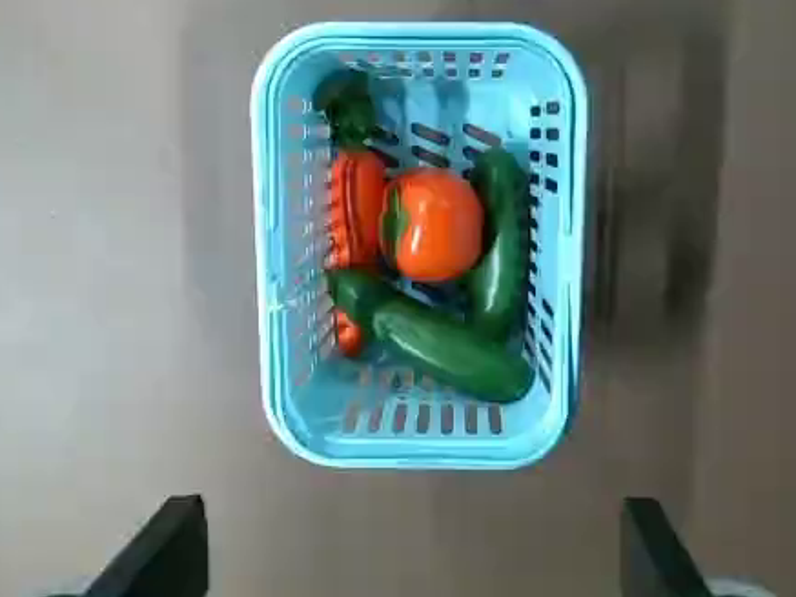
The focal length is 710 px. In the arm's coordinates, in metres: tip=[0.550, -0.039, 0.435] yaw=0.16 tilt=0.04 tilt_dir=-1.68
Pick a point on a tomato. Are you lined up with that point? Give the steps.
Tomato: at (428, 224)
Where the gripper would land: (452, 258)
Error right in the picture ~ -0.016 m
Error up in the picture ~ 0.025 m
Picture right, in the arm's axes = (cos(yaw), sin(yaw)) = (cos(0.16), sin(0.16)) = (0.987, 0.159)
Picture up, in the arm's axes = (-sin(yaw), cos(yaw)) = (-0.159, 0.987)
Move = error right * picture right + error up * picture up = -0.016 * (0.987, 0.159) + 0.025 * (-0.159, 0.987) = (-0.020, 0.022) m
Goal = tip + move = (0.550, -0.039) + (-0.020, 0.022) = (0.530, -0.017) m
Distance to move = sqrt((-0.020)**2 + 0.022**2) = 0.030 m
Lined up (within 0.02 m)? 0.030 >= 0.02, so no
